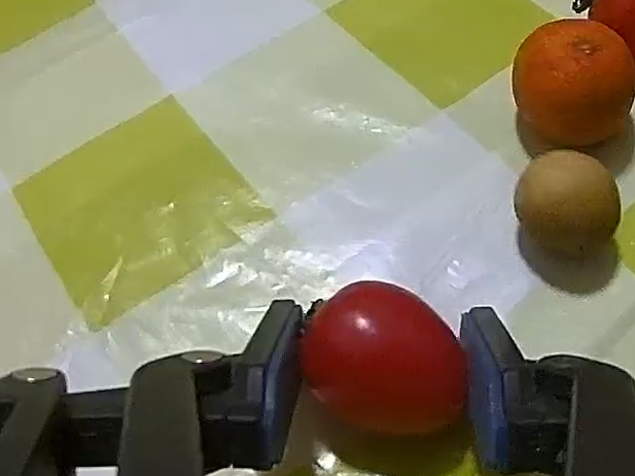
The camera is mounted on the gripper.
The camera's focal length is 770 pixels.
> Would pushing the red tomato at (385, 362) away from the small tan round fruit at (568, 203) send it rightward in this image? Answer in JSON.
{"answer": "no"}
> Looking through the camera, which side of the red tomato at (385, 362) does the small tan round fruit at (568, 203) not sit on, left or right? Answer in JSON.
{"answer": "left"}
